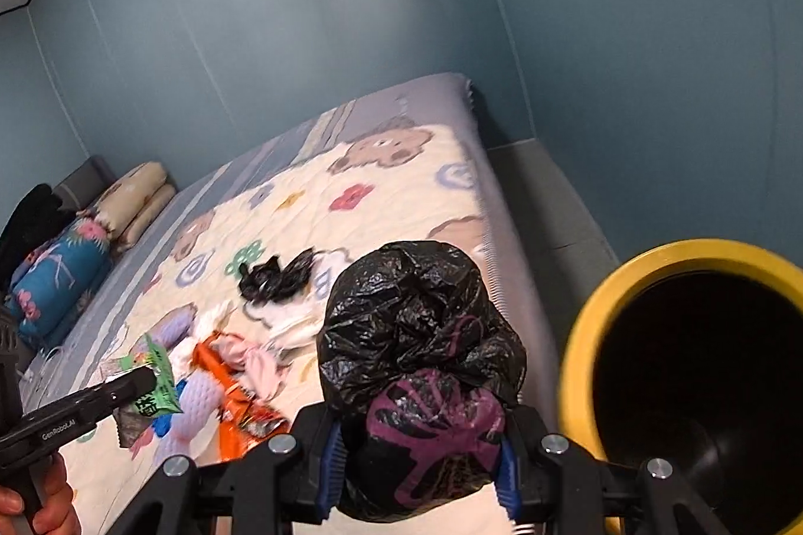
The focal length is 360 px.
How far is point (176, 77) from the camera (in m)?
1.424
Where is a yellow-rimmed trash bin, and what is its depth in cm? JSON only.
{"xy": [712, 253], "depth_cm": 24.1}
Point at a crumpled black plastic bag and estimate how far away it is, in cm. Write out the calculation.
Position in the image: (417, 348)
Edges: (322, 390), (527, 365)
Apparent size = √((527 - 322)² + (390 - 365)²) = 207 px
Real size ≈ 5.7 cm
Distance = focal length · real size / apparent size = 360 · 5.7 / 207 = 9.9 cm
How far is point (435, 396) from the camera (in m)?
0.083
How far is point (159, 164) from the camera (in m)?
1.696
